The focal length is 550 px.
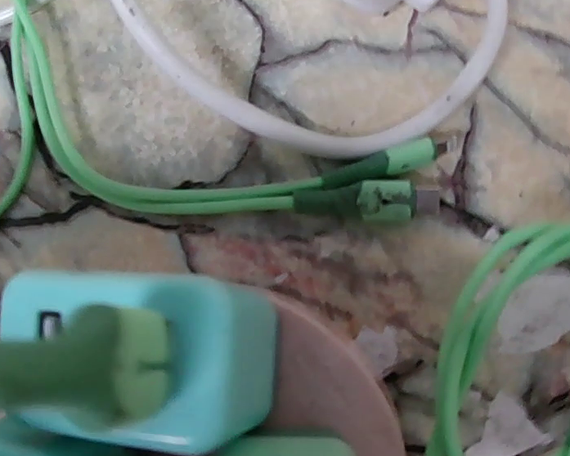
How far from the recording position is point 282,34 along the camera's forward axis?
0.163 metres

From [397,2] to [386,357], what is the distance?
0.106 m

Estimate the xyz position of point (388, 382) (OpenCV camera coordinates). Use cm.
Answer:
(2.8, 4.1, 14.3)

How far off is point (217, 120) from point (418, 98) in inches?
2.34

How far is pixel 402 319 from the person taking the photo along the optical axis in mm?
146

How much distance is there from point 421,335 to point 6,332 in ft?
0.347

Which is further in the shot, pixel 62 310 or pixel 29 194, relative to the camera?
pixel 29 194

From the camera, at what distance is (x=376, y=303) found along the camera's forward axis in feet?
0.483

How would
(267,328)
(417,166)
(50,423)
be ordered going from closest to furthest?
(50,423)
(267,328)
(417,166)

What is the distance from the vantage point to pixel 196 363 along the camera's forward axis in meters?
0.075

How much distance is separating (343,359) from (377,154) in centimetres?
6.2

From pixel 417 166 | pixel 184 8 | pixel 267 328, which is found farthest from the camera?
pixel 184 8

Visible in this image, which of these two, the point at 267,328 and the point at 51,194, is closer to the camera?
the point at 267,328

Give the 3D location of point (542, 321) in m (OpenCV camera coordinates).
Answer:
(0.073, 0.025, 0.141)

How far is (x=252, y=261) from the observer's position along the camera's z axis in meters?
0.152

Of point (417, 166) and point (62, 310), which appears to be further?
point (417, 166)

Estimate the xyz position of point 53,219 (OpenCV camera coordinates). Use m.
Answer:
(-0.072, -0.004, 0.161)

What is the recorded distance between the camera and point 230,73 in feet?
0.532

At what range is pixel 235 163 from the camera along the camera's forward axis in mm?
157

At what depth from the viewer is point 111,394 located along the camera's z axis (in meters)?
0.060

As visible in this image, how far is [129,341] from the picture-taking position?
6.5 centimetres

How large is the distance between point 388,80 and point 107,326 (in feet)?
0.398

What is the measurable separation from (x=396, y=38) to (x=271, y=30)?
3.8 cm
